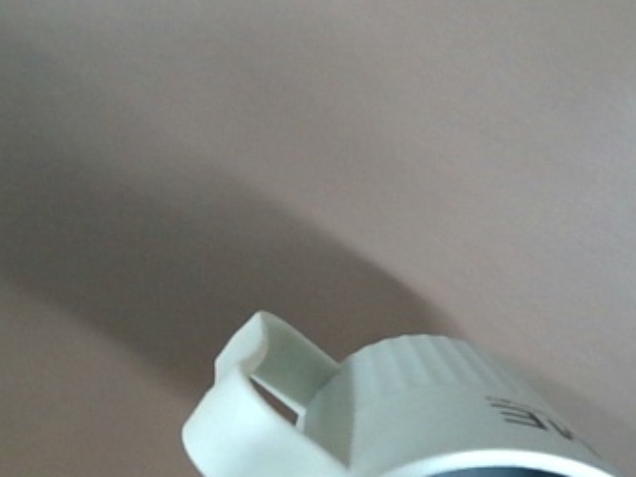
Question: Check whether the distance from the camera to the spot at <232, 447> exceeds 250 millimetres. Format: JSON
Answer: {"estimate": false}

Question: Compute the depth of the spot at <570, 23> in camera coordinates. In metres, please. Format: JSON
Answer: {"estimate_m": 0.253}

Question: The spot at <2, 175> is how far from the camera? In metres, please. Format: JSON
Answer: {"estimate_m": 0.281}

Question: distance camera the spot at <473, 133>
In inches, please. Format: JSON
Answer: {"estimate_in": 10.3}

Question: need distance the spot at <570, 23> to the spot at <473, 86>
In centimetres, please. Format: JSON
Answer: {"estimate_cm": 3.7}

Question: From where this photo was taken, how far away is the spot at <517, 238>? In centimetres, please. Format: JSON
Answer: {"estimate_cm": 26.3}

